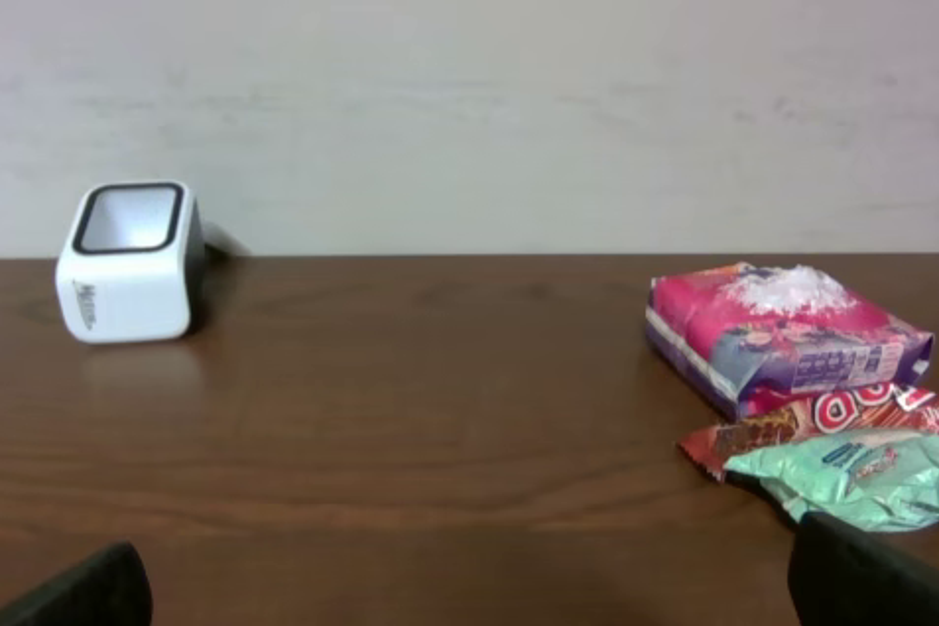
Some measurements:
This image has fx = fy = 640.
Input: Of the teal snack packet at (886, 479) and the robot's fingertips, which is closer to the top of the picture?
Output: The teal snack packet at (886, 479) is closer to the top edge than the robot's fingertips.
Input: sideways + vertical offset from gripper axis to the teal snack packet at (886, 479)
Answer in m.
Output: Move the gripper 0.210 meters to the right and 0.112 meters down.
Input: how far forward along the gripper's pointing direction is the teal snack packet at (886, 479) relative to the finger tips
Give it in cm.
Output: Something like 18.3 centimeters.
